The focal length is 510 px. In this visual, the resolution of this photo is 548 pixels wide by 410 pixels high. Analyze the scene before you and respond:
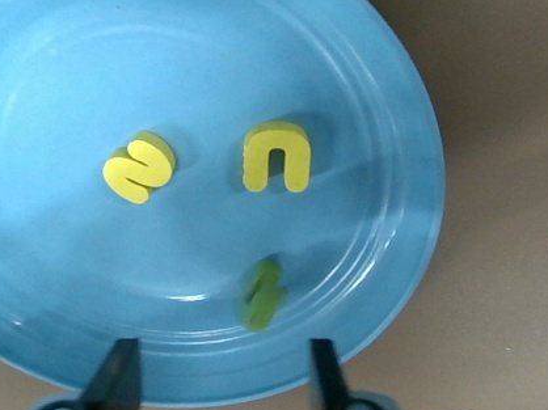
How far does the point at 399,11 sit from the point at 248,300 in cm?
12.3

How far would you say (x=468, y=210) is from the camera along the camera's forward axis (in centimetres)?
19.9

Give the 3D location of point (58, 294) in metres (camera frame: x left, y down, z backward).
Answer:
(0.089, 0.037, -0.209)

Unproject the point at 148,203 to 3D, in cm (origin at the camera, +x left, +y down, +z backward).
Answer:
(4.7, -0.1, -18.7)

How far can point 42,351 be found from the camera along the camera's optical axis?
21.3 centimetres

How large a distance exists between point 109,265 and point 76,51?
0.086 m

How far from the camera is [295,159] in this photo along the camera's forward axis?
170 mm

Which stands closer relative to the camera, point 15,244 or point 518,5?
point 518,5

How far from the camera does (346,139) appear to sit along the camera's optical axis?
0.557ft

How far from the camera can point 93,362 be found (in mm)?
220

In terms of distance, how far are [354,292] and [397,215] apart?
0.038 metres

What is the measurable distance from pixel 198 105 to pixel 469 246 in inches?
4.84

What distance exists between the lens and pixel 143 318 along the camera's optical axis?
217 mm

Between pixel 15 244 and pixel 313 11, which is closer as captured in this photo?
pixel 313 11

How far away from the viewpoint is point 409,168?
6.57 inches

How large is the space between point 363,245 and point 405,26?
0.258 ft

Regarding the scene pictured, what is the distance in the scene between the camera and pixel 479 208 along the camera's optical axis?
0.653 feet

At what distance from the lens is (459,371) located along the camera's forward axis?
0.818 feet

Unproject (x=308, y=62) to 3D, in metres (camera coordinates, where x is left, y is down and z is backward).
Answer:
(-0.011, -0.044, -0.155)

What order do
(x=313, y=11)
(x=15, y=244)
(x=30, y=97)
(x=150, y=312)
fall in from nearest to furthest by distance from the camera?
(x=313, y=11), (x=30, y=97), (x=15, y=244), (x=150, y=312)

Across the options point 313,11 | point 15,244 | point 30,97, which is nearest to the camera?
point 313,11

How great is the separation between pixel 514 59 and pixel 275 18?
0.267ft
